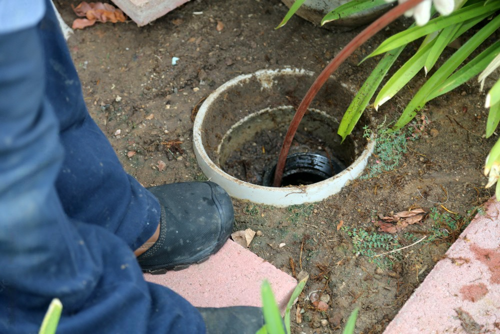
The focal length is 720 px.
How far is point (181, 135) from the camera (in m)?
1.08
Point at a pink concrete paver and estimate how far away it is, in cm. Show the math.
Location: (228, 280)
Endpoints: (145, 279), (295, 280)
Size in the image = √((295 − 145)² + (280 − 279)²) = 150 px
Actual size ≈ 18.8 cm
Distance = focal length × actual size / size in the image = 720 × 18.8 / 150 = 90.2 cm
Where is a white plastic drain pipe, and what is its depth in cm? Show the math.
Location: (262, 190)
Endpoints: (196, 116), (335, 193)
Size in the image = √((335 − 196)² + (193 − 116)²) = 159 px
Actual size ≈ 21.9 cm
Distance = focal length × actual size / size in the image = 720 × 21.9 / 159 = 99.2 cm
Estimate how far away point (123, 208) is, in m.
0.79
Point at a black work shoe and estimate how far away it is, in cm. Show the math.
Location: (189, 225)
Endpoints: (153, 273), (218, 185)
Size in the image = √((218 − 153)² + (273 − 185)²) = 109 px
Actual size ≈ 13.8 cm
Distance = focal length × actual size / size in the image = 720 × 13.8 / 109 = 91.2 cm
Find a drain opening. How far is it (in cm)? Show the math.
Location: (304, 170)
Endpoints: (262, 178), (342, 163)
Size in the image = √((342 − 262)² + (178 − 163)²) = 81 px
Actual size ≈ 13.4 cm
Distance = focal length × actual size / size in the image = 720 × 13.4 / 81 = 119.1 cm
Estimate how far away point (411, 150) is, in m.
1.02
